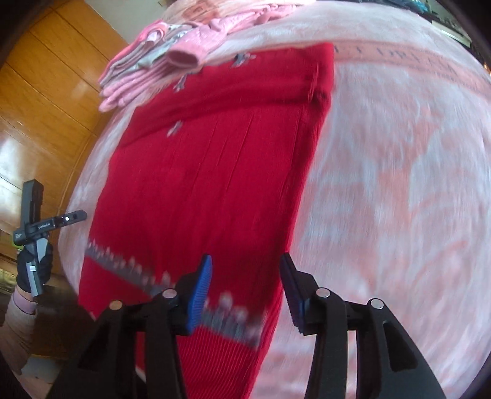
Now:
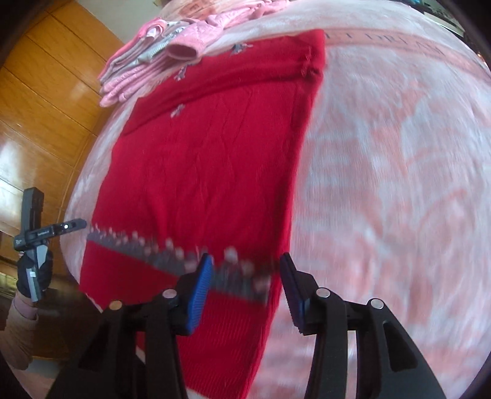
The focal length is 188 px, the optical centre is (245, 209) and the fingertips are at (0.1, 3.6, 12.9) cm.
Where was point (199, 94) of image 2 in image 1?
[197, 112]
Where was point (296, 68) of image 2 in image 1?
[302, 90]
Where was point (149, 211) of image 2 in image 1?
[145, 239]
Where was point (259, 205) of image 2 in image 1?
[255, 253]
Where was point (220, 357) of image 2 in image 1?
[215, 385]
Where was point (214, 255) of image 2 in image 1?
[211, 296]
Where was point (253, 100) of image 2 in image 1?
[254, 125]
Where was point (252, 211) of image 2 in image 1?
[247, 259]
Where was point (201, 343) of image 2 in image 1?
[197, 371]
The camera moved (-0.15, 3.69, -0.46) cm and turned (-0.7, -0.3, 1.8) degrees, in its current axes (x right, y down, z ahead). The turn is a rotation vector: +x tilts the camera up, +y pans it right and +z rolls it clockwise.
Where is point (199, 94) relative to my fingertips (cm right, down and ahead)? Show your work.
Match in image 1: (197, 112)
Lens distortion: too large to triangulate
Estimated depth ~ 26.0 cm
Right of the camera ~ -7.6 cm
Down from the camera ~ -18.6 cm
Offset = (right, down, depth) - fingertips = (-7.6, -18.6, 26.0) - (0.1, 3.6, 12.9) = (-7.7, -22.2, 13.1) cm
Would the fingertips close on that exact spot? no
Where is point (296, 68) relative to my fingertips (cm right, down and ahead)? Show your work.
Match in image 1: (302, 90)
Lens distortion: too large to triangulate
Estimated depth ~ 19.3 cm
Right of the camera ~ 6.8 cm
Down from the camera ~ -18.8 cm
Offset = (right, down, depth) - fingertips = (6.8, -18.8, 19.3) - (0.1, 3.6, 12.9) = (6.7, -22.4, 6.4) cm
Would the fingertips close on that exact spot? no
